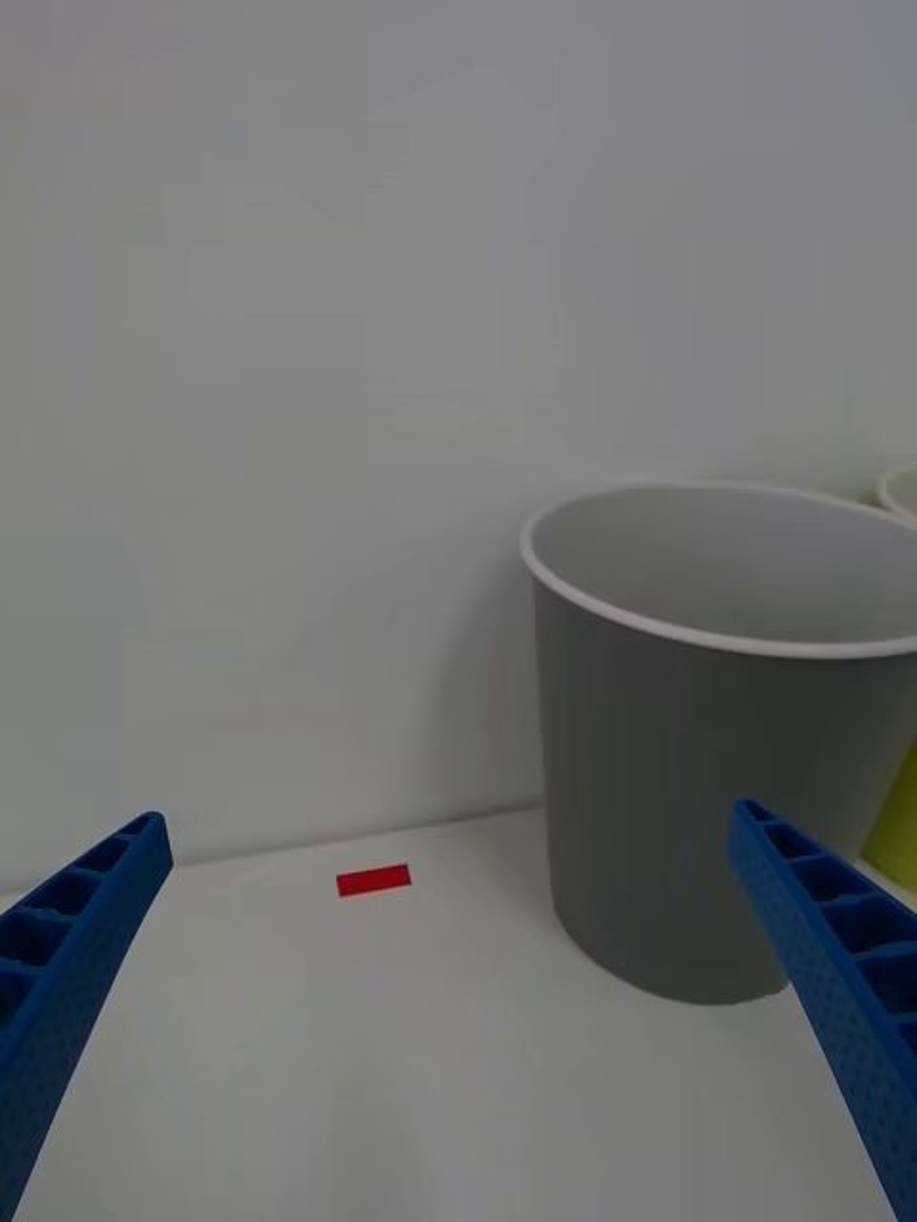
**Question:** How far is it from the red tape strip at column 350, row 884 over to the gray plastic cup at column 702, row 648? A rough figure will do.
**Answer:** Roughly 29 cm.

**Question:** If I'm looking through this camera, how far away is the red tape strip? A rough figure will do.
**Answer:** 46 cm.

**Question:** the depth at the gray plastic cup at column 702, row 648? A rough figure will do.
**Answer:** Around 28 cm.

